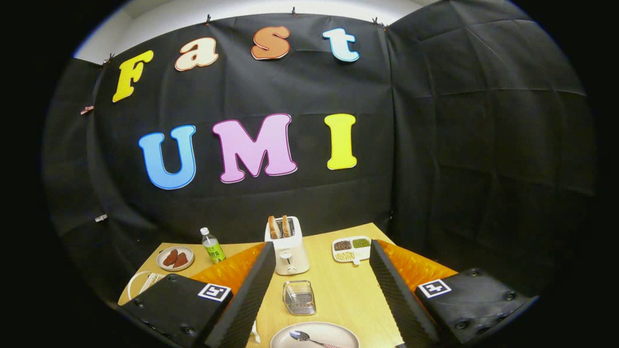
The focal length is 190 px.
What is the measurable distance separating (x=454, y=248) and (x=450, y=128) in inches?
27.21

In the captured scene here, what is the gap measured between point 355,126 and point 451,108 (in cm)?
50.2

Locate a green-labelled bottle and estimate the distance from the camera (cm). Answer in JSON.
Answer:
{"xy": [212, 244], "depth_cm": 56.1}

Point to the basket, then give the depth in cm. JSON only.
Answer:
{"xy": [298, 297], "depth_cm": 42.9}

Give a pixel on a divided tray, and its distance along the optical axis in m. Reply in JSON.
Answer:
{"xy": [351, 249], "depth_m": 0.666}

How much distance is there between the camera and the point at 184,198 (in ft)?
2.468

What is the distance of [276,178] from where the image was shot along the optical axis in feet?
2.811

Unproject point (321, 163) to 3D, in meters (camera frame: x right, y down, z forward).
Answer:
(0.058, -0.054, 0.910)

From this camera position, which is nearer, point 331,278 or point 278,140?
point 331,278

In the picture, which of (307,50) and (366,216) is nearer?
(307,50)

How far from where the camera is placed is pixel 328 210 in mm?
955

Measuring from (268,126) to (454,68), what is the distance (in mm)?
938

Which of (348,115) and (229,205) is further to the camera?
(348,115)

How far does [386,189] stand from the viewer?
1.048m

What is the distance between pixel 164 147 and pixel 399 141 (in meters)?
1.206

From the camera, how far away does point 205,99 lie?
71.7 cm

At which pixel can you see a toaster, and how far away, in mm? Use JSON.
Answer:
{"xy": [287, 245], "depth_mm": 537}

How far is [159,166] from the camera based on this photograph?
69.6cm

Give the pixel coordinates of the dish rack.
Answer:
[144, 284]

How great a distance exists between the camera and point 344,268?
1.904 feet

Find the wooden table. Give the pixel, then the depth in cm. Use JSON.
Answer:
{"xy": [348, 295], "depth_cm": 44.3}

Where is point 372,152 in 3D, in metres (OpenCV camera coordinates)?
(0.335, -0.129, 0.985)

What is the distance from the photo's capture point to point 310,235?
85.4cm
